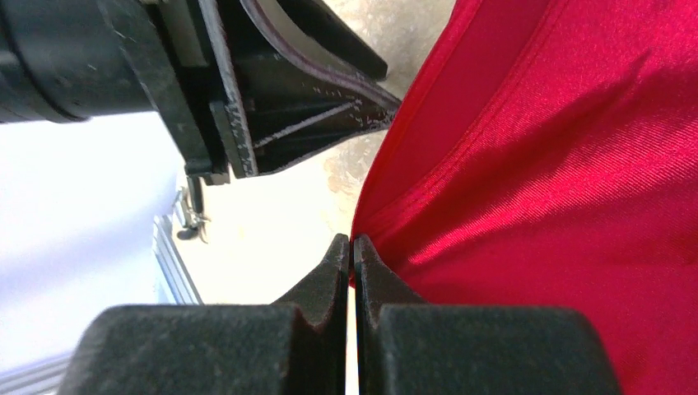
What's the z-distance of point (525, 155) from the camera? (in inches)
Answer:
Its depth is about 5.8 in.
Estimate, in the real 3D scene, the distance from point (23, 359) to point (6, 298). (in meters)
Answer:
Around 0.153 m, point to point.
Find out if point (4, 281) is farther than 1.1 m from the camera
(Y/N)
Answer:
N
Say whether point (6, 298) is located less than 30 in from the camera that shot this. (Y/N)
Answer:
Y
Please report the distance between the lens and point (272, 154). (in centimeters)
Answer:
Approximately 16.1 cm.
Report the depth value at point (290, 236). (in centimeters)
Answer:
About 29.1 cm.
